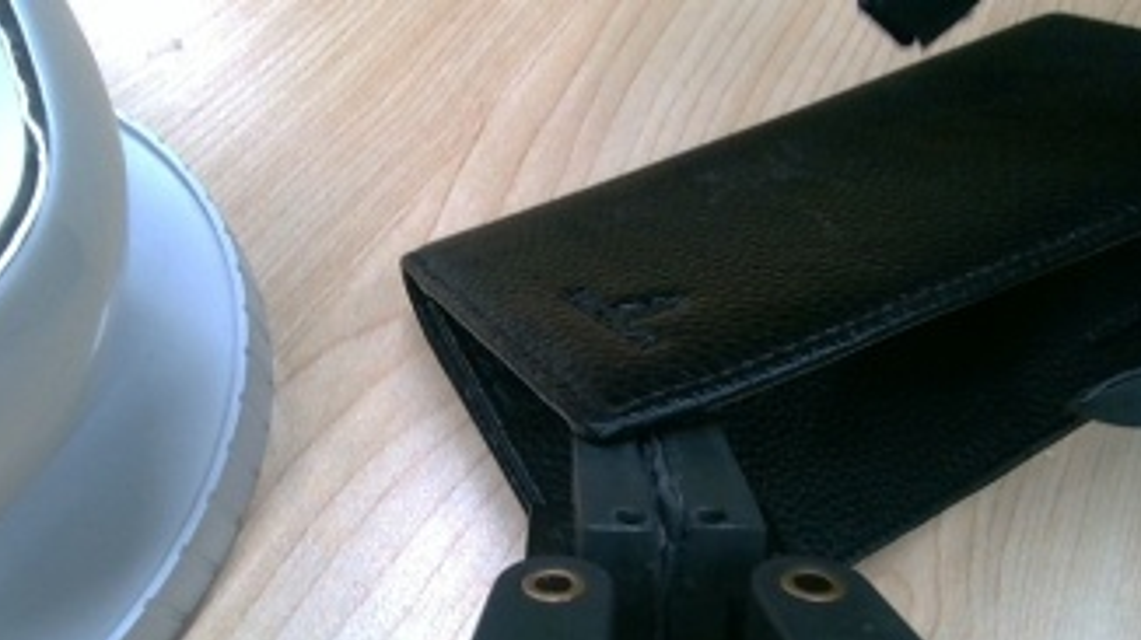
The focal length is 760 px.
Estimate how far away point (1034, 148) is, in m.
0.135
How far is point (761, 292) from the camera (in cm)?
10.5
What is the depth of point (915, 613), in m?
0.150
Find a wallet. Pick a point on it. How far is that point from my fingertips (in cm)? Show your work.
Where the fingertips would meet: pixel (625, 470), depth ~ 11.4 cm
Wallet: pixel (862, 288), depth ~ 10.0 cm
Forward = object depth - fingertip depth = 10.0 - 11.4 = -1.4 cm
Right of the fingertips ~ 3.0 cm
Down from the fingertips ~ -2.5 cm
Distance = sqrt(forward**2 + right**2 + down**2) = sqrt((-1.4)**2 + 3.0**2 + (-2.5)**2) = 4.1 cm
